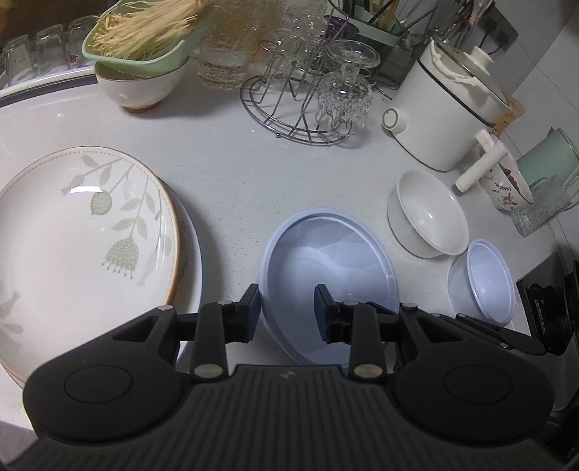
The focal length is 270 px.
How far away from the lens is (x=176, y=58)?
209 mm

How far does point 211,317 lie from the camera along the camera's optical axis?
0.299ft

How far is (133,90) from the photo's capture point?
0.220 metres

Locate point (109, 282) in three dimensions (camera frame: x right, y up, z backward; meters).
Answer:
(-0.131, -0.040, -0.163)

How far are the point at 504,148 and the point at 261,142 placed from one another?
347 mm

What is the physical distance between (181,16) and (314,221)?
0.731 feet

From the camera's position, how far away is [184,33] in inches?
7.45

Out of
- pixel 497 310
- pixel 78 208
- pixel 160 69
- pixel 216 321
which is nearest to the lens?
pixel 216 321

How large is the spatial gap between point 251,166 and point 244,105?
109 millimetres

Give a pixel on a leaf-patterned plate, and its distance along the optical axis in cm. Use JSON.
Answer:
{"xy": [82, 234], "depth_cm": 17.1}

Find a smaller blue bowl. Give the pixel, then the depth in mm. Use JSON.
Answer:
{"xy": [485, 282], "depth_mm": 302}

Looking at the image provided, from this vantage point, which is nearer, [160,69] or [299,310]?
[299,310]

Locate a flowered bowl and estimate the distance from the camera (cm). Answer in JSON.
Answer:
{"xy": [506, 184], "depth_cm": 38.0}

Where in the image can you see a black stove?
(542, 307)

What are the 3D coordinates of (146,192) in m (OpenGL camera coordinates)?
(-0.105, 0.026, -0.179)

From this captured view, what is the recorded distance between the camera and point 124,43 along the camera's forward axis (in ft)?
0.631

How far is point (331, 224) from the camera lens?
0.201m

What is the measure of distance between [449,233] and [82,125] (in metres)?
0.474

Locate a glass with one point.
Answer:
[539,209]

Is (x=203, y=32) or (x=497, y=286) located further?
(x=497, y=286)

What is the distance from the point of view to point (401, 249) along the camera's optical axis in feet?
0.957

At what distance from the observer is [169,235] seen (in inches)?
6.45

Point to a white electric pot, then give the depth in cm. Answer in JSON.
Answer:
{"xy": [445, 115], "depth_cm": 32.2}
